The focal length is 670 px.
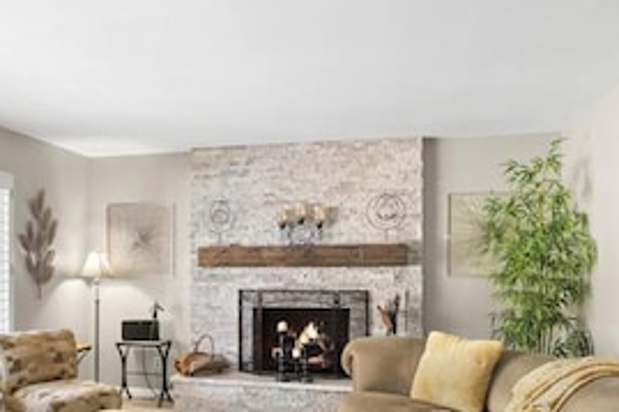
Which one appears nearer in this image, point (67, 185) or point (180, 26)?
point (180, 26)

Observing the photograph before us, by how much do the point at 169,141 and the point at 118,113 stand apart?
3.95 ft

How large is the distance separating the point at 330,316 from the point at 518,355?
216 cm

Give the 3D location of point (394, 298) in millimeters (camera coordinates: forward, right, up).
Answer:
(6178, 717, -839)

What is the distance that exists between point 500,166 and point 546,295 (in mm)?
1532

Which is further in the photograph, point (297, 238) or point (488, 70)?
point (297, 238)

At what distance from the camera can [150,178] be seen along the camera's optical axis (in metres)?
6.82

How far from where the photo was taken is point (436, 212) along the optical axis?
6.37 meters

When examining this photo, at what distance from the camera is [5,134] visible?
537 centimetres

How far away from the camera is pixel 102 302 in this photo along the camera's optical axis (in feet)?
22.1

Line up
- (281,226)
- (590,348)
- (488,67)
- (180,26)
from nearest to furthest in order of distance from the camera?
(180,26) → (488,67) → (590,348) → (281,226)

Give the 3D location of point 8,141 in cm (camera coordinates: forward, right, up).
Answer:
(540, -256, 55)

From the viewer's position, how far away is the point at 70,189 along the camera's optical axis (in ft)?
21.2

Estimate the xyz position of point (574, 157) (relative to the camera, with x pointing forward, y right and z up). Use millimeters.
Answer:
(5659, 1971, 345)

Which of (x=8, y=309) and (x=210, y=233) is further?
(x=210, y=233)

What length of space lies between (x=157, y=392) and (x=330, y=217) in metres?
2.49

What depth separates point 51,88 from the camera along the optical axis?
4184mm

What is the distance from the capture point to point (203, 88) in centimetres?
437

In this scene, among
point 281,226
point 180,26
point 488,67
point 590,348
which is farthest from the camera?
point 281,226

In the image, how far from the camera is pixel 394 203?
6.28 metres

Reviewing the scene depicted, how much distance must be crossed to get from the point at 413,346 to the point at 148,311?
2893 mm

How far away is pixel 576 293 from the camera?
5.18 meters

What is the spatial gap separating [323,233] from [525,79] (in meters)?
2.42
